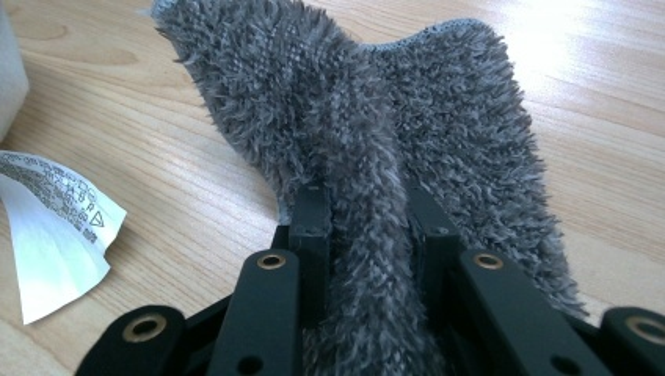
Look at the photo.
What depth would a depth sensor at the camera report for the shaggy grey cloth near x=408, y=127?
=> Approximately 10.9 centimeters.
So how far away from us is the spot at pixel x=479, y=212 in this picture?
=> Approximately 9.3 centimeters.
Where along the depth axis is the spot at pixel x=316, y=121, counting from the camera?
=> Approximately 9.7 centimeters.
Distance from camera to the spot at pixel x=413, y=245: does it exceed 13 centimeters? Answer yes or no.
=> No.
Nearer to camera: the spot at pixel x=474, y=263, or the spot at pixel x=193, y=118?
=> The spot at pixel x=474, y=263.
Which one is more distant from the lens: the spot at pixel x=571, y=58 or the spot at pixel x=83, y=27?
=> The spot at pixel x=83, y=27.
